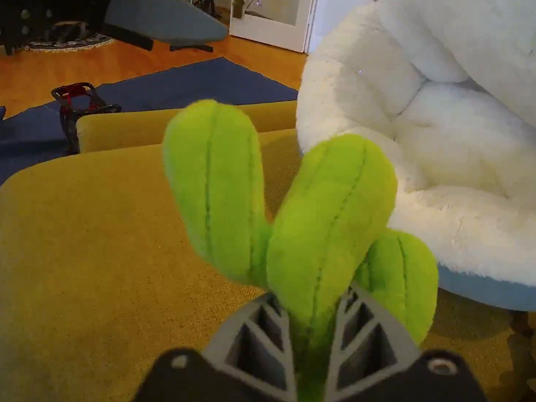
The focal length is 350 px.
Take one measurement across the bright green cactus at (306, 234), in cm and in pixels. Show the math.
True span ≈ 6.1 cm
Opposite edges: (230, 278), (396, 183)
Span in the image = √((396 − 230)² + (278 − 183)²) = 191 px
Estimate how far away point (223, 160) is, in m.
0.100
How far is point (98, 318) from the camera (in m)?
0.296
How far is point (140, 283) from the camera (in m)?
0.332
